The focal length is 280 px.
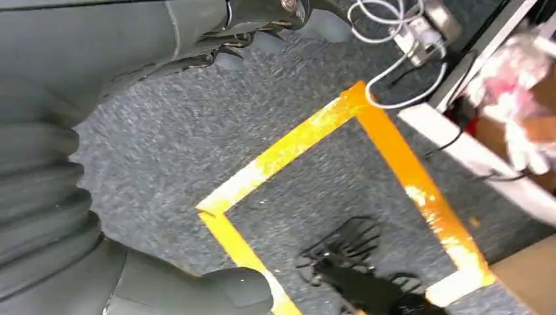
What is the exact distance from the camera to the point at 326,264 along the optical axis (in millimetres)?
709

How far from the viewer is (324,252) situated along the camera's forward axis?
74.8cm
